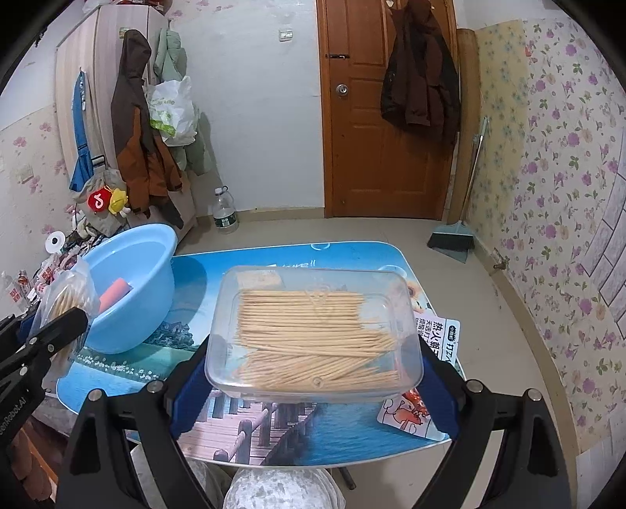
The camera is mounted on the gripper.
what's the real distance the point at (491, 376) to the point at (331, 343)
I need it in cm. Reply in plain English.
The distance is about 101.3 cm.
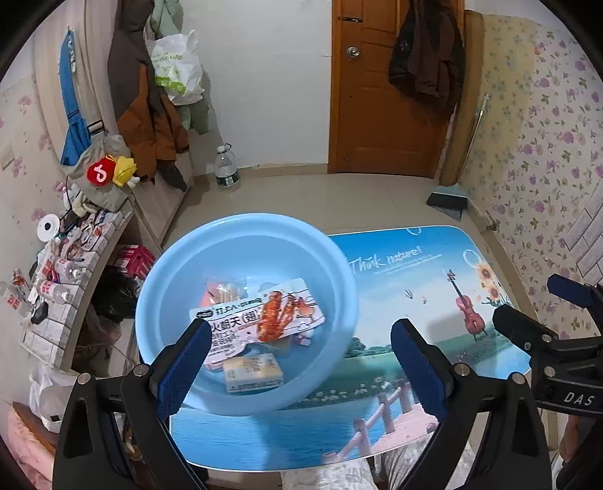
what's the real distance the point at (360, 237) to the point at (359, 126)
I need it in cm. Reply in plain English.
The distance is about 128.6 cm.
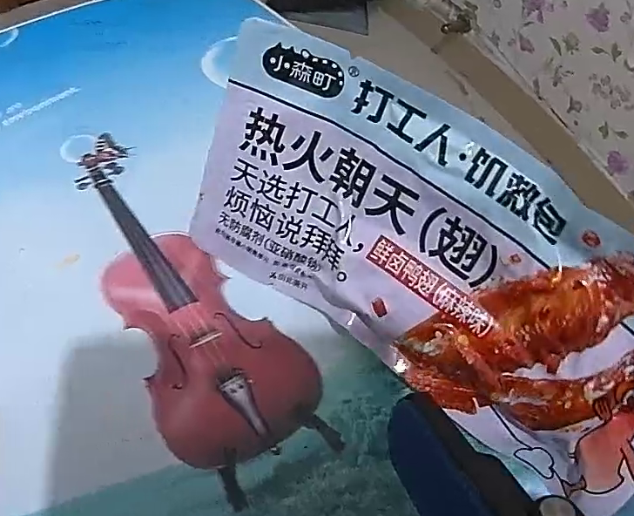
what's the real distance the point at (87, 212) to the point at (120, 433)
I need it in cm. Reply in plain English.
The distance is about 8.0 cm.
